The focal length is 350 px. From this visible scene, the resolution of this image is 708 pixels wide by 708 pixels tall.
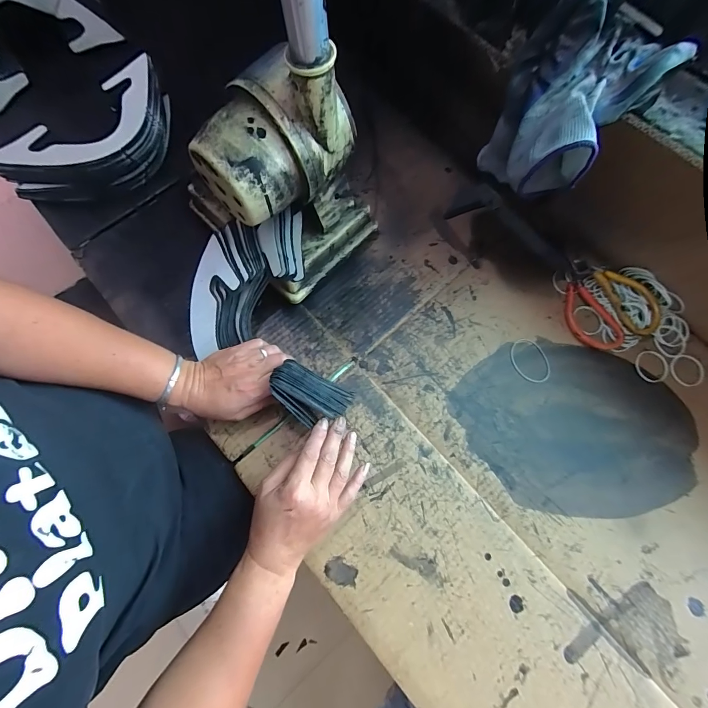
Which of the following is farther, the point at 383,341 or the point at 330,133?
the point at 383,341

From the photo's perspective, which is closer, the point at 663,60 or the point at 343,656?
the point at 663,60

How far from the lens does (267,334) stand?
466 millimetres

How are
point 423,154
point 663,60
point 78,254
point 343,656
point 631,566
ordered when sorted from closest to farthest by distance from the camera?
point 663,60, point 631,566, point 78,254, point 423,154, point 343,656

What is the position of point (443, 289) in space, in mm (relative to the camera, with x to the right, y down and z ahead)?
(124, -91, 486)

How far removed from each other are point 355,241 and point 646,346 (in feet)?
1.363

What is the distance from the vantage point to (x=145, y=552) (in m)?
0.312

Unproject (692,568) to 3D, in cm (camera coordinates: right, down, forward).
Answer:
(38.1, 24.1, 39.8)

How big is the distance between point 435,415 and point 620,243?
0.334 metres

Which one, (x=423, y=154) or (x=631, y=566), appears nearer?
(x=631, y=566)

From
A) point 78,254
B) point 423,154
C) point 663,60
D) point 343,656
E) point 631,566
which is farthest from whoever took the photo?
point 343,656

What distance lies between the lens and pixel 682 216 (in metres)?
0.416

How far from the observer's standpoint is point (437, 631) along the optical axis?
36.6cm

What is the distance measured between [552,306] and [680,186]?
179mm

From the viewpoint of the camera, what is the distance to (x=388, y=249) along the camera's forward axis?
501 mm

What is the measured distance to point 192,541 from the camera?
0.368 metres

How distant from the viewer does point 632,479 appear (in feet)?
1.379

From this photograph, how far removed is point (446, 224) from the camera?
511mm

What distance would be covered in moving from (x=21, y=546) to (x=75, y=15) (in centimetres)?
79.9

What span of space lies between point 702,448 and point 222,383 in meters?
0.585

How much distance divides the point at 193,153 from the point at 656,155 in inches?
19.74

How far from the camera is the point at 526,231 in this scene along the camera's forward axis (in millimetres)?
444

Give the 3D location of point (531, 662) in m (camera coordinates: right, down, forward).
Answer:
(0.185, 0.321, 0.365)
